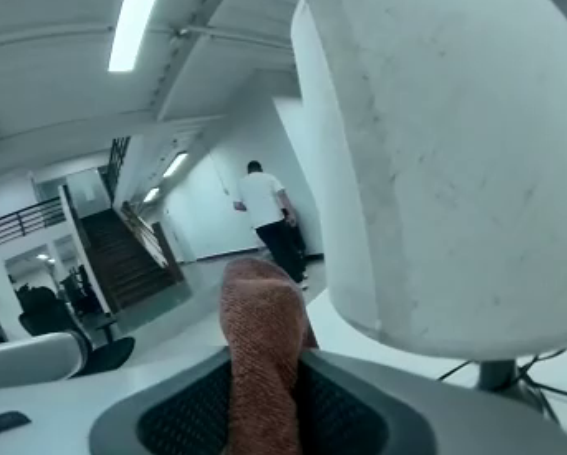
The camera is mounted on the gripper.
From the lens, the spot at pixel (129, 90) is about 2.32m away.
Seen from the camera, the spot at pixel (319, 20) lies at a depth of 0.10m.
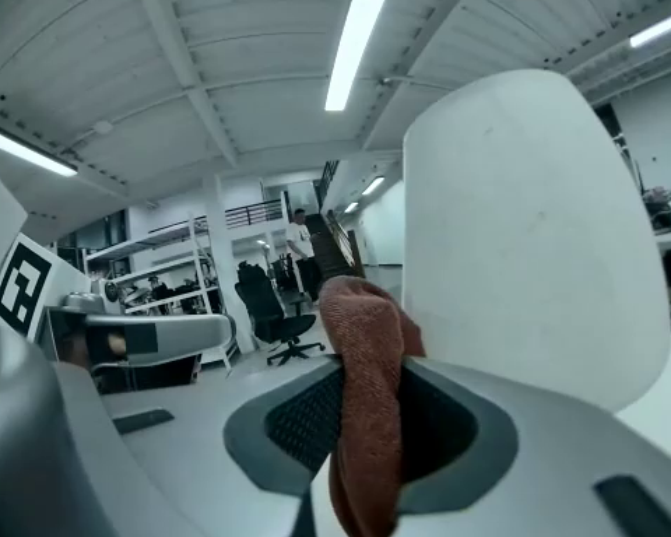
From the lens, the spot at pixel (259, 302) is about 2.27m away.
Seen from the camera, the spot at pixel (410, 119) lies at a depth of 2.62m.
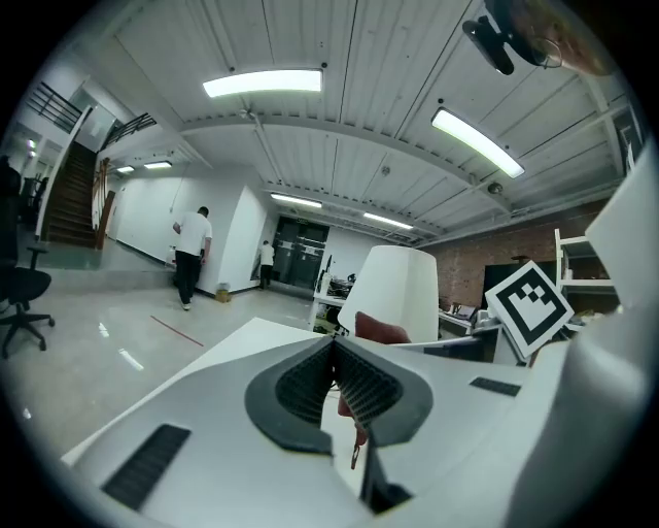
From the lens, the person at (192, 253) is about 1.76m away.
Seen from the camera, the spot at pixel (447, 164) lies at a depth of 1.60m.
